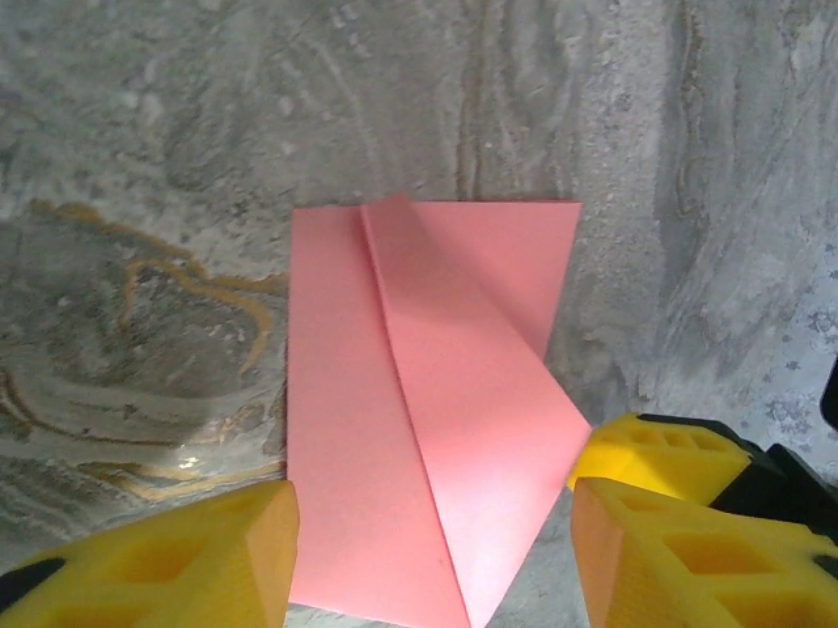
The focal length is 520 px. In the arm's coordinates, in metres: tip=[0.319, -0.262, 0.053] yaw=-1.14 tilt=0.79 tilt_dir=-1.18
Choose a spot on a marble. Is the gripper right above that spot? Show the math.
Marble: at (170, 127)
Spot straight below the gripper: (317, 417)
Offset right in the picture ≈ -0.019 m
Offset up in the picture ≈ 0.064 m
Picture right, in the arm's axes = (cos(yaw), sin(yaw)) = (cos(-1.14), sin(-1.14)) = (0.418, -0.909)
Picture up, in the arm's axes = (-sin(yaw), cos(yaw)) = (0.909, 0.418)
Move = offset right · picture right + offset up · picture up = -0.019 · (0.418, -0.909) + 0.064 · (0.909, 0.418) = (0.050, 0.044) m
New position = tip + move = (0.319, -0.262) + (0.050, 0.044) = (0.369, -0.218) m
Distance to move = √(0.050² + 0.044²) = 0.067 m
Lined up (within 0.02 m)? 0.067 ≥ 0.02, so no
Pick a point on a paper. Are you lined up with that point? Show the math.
Paper: at (437, 438)
Spot straight below the gripper: (317, 417)
Offset right in the picture ≈ 0.036 m
Offset up in the picture ≈ -0.027 m
Picture right, in the arm's axes = (cos(yaw), sin(yaw)) = (cos(-1.14), sin(-1.14)) = (0.418, -0.909)
Picture up, in the arm's axes = (-sin(yaw), cos(yaw)) = (0.909, 0.418)
Move = offset right · picture right + offset up · picture up = 0.036 · (0.418, -0.909) + (-0.027) · (0.909, 0.418) = (-0.009, -0.044) m
New position = tip + move = (0.319, -0.262) + (-0.009, -0.044) = (0.310, -0.306) m
Distance to move = √((-0.009)² + (-0.044)²) = 0.045 m
Lined up (within 0.02 m)? 0.045 ≥ 0.02, so no
